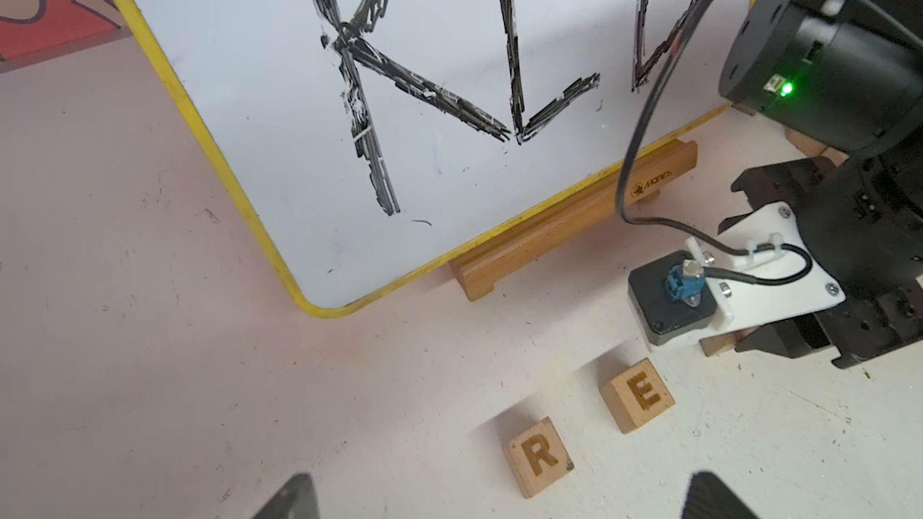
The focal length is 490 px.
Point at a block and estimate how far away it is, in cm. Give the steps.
Location: (637, 395)
Endpoints: (611, 412), (662, 381)
Size in the image = √((662 − 611)² + (412 − 381)²) = 60 px
Real size ≈ 3.7 cm
Depth = focal length × real size ÷ size in the image = 490 × 3.7 ÷ 60 = 30.2 cm
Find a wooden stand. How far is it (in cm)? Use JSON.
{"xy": [588, 207], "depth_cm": 34.2}
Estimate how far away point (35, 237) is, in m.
0.35
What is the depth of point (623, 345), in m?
0.34
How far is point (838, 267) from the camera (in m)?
0.23
